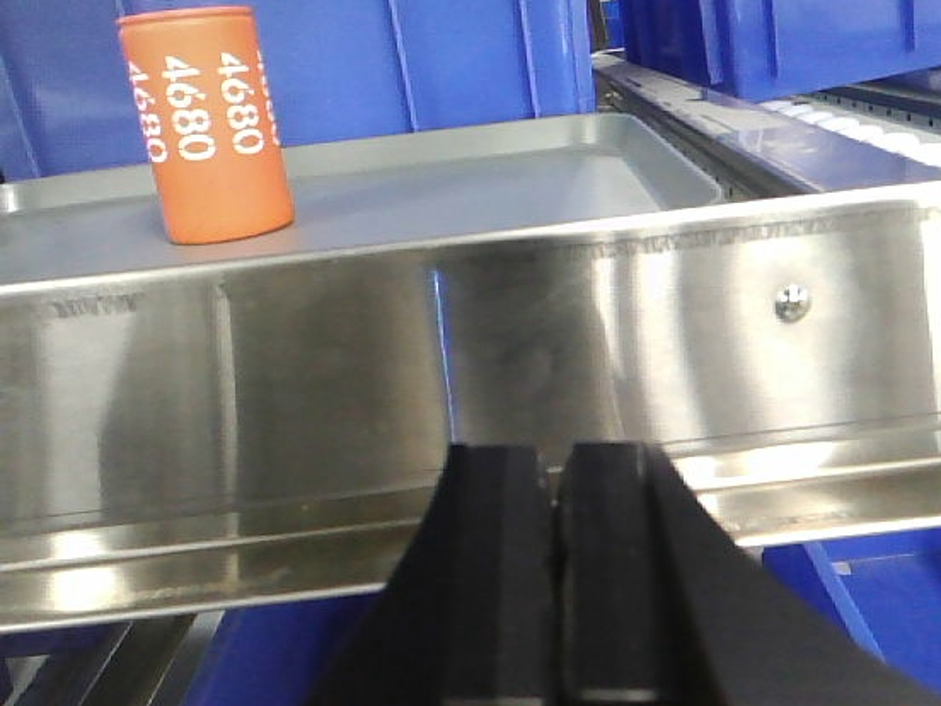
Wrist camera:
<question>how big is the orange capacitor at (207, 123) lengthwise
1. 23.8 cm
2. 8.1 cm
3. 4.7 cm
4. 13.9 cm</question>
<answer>2. 8.1 cm</answer>
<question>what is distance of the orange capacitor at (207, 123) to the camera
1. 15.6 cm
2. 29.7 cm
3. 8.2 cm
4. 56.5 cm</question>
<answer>2. 29.7 cm</answer>
